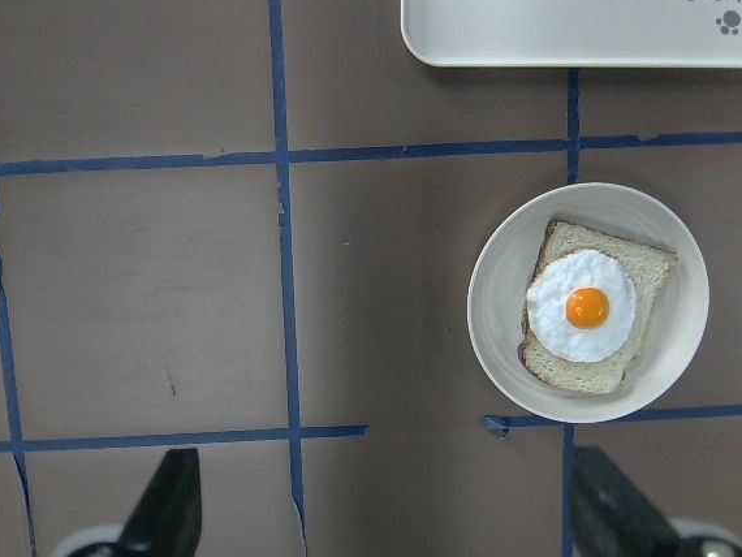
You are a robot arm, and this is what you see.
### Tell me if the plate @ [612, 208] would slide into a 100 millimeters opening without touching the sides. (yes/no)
no

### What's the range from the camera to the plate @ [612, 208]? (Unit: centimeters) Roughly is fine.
49 centimeters

